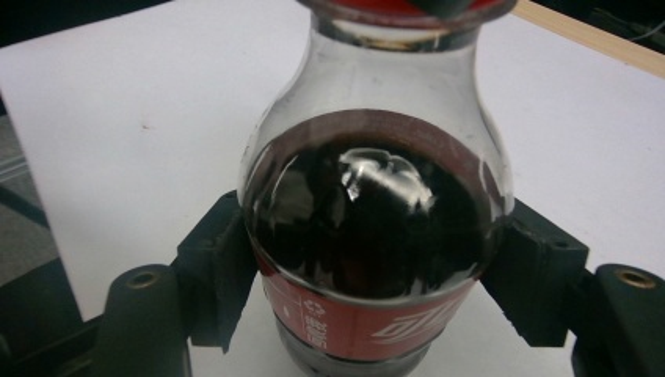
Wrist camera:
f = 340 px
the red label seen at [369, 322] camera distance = 7.6 centimeters
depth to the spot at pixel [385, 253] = 6.9 centimeters
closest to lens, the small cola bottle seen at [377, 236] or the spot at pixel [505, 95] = the small cola bottle seen at [377, 236]
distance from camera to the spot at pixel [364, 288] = 7.0 centimeters
